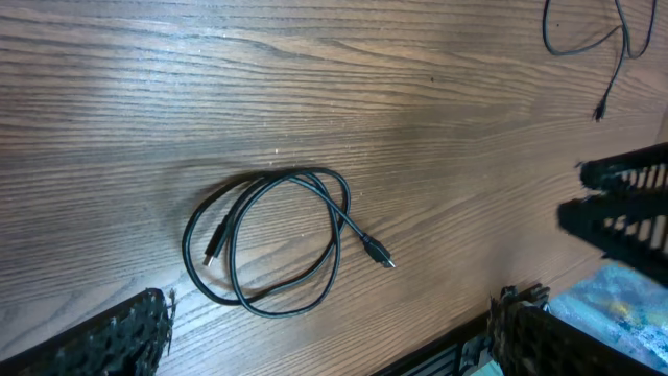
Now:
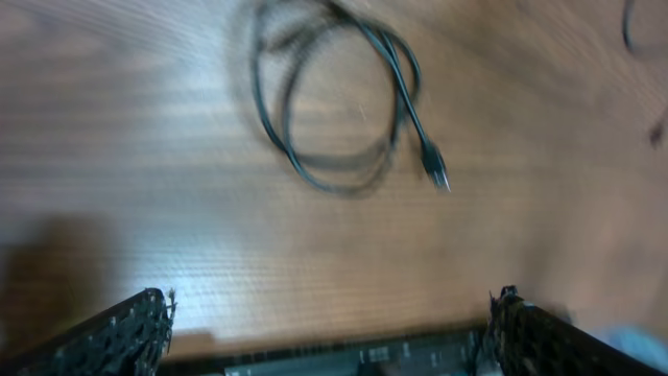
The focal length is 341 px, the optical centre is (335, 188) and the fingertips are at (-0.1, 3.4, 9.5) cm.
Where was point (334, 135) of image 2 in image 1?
[284, 264]
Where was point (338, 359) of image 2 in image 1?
out of view
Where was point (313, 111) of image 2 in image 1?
[260, 256]
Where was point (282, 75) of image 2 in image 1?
[221, 247]
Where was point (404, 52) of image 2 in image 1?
[329, 174]
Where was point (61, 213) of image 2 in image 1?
out of view
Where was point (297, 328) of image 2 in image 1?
out of view
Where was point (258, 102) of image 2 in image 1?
[199, 283]
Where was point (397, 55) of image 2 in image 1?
[322, 182]
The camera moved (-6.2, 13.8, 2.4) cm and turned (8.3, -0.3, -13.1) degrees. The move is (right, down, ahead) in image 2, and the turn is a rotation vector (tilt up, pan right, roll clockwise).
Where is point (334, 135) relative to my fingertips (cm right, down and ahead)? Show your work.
Same point in image 1: (284, 264)
Lens distortion: small
With the camera's turn undone = (284, 264) rotated by (-8.3, 0.3, 13.1) degrees = (261, 303)
Shift in y = 303 - 135 = 168 px
Pixels from centre = 303 - 188 = 115 px
Depth = (focal length * move down - pixels from centre * move ahead) / shift = (341 * 13.8 - 115 * 2.4) / 168 = (4705.8 - 276) / 168 = 4429.8 / 168 = 26.4 cm
Right of the camera = (x - centre x) * depth / focal length = (334 - 335) * 26.4 / 341 = -0.1 cm
Down from the camera = (y - centre y) * depth / focal length = (135 - 188) * 26.4 / 341 = -4.1 cm
Offset = (right, down, depth) - fingertips = (-0.1, -4.1, 26.4) - (-0.1, 3.4, 9.5) = (0.0, -7.5, 16.9) cm
Between the fingers? no
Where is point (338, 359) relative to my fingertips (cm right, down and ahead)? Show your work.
Same point in image 1: out of view, so can't triangulate
Depth by eye ~ 30.5 cm
Right of the camera = (x - centre x) * depth / focal length = (338 - 335) * 30.5 / 341 = 0.3 cm
Down from the camera = (y - centre y) * depth / focal length = (359 - 188) * 30.5 / 341 = 15.3 cm
Offset = (right, down, depth) - fingertips = (0.3, 15.3, 30.5) - (-0.1, 3.4, 9.5) = (0.4, 11.9, 21.0) cm
Between the fingers? no
